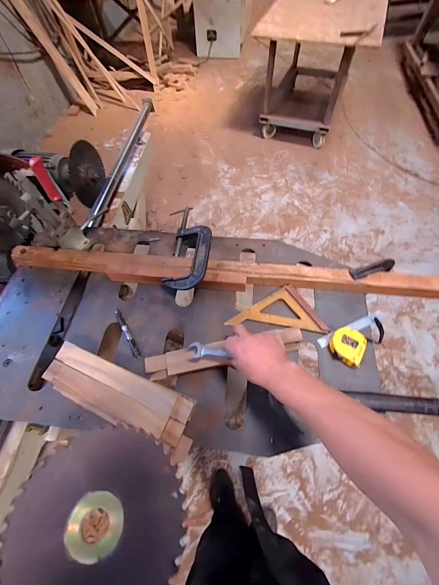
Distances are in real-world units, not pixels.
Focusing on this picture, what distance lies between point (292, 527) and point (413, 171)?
2.378 m

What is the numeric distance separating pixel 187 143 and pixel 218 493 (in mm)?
2476

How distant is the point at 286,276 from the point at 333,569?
1.147 meters

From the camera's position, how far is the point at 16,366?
22.27 inches

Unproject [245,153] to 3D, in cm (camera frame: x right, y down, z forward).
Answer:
(21.6, -114.8, 213.2)

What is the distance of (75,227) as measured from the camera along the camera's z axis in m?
0.695

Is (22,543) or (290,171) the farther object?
(290,171)

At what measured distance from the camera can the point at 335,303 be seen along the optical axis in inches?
24.42

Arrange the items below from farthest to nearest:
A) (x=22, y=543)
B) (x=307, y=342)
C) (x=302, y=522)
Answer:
(x=302, y=522) → (x=307, y=342) → (x=22, y=543)

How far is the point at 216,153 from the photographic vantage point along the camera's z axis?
2.171 meters

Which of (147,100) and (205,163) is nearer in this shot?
(147,100)

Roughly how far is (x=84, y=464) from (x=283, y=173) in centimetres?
214.6

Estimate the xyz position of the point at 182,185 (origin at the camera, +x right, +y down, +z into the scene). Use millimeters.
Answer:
(-285, -837, 2009)

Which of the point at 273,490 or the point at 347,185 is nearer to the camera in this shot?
the point at 273,490

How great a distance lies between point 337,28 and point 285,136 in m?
0.714

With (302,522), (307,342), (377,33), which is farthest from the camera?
(377,33)

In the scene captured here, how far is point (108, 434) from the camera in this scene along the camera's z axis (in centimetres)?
40.5

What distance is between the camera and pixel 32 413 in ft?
1.729

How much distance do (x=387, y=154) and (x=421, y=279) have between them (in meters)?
2.027

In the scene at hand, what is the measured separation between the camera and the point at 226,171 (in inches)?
80.91

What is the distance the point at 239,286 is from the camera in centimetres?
63.6

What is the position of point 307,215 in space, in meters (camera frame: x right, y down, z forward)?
(0.612, -0.538, 1.793)

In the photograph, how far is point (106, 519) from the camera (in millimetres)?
348
